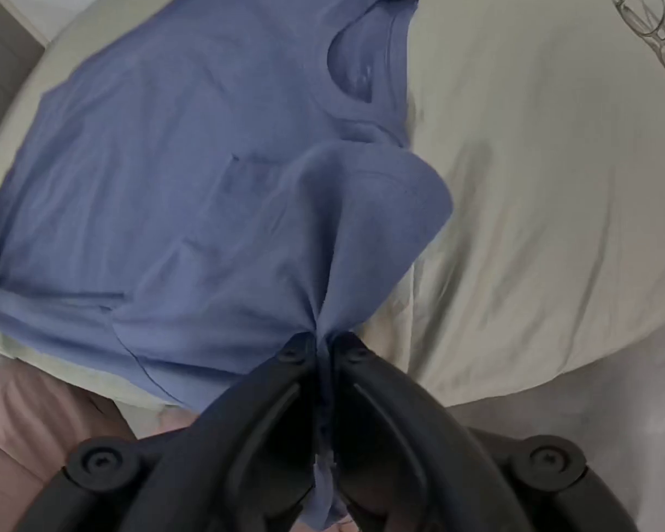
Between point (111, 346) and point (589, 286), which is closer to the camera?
point (589, 286)

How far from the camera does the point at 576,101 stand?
153 mm

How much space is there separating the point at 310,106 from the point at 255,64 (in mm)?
77

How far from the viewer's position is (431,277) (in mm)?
158

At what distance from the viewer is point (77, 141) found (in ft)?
0.884

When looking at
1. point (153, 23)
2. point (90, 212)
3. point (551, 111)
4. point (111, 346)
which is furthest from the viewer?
point (153, 23)

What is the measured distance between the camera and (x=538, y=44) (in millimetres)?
168

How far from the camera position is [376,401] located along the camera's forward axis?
7.3 cm

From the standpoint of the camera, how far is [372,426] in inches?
2.91

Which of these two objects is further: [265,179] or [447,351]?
[265,179]

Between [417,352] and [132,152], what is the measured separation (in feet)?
0.922

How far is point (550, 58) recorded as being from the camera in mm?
163

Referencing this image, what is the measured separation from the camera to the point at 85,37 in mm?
432

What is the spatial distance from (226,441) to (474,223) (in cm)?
15.3

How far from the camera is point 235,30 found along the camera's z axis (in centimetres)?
23.3

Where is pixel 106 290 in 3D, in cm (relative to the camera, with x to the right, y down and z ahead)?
(-19.0, 2.9, 21.9)

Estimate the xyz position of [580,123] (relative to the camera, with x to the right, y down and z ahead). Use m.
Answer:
(0.171, -0.086, 0.150)

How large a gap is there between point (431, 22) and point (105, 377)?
16.24 inches

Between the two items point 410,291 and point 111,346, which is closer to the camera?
point 410,291

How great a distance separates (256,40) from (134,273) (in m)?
0.229

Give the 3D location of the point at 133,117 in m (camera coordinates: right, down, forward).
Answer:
(-0.202, -0.141, 0.244)

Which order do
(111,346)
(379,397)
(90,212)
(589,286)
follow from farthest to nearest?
(90,212), (111,346), (589,286), (379,397)

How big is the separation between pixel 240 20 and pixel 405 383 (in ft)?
1.114
